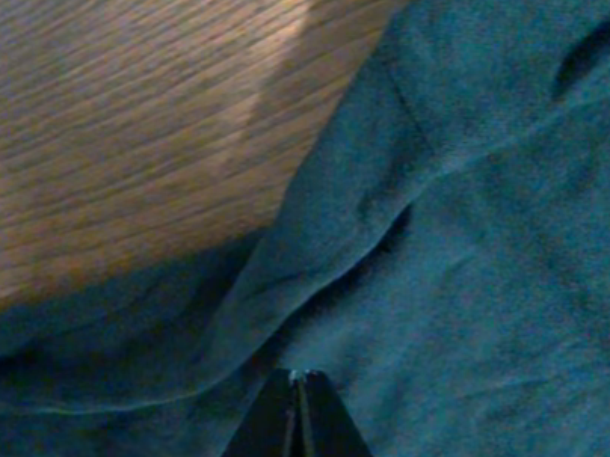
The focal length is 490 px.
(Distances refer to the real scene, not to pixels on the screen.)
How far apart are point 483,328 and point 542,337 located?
0.045 ft

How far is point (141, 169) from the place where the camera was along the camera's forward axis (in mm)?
141

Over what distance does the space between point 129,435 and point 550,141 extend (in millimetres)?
154

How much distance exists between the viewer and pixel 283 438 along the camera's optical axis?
66mm

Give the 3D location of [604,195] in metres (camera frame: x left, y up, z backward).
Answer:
(-0.066, 0.007, -0.109)

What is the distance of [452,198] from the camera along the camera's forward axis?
114 millimetres

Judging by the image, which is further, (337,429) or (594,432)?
(594,432)

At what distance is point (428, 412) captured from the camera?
13.3cm

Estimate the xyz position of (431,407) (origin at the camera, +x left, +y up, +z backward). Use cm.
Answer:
(-3.4, -4.8, -13.3)

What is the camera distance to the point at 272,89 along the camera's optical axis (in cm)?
12.6

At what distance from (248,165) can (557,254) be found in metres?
0.080

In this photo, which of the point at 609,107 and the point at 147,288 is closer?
the point at 609,107

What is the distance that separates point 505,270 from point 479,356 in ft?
0.078

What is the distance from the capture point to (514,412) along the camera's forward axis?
12.7 cm

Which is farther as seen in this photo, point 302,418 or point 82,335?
point 82,335

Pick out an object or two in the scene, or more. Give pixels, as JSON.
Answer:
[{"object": "hem", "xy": [331, 217]}]

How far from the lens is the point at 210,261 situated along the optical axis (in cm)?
14.3

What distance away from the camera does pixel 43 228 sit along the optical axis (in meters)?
0.156
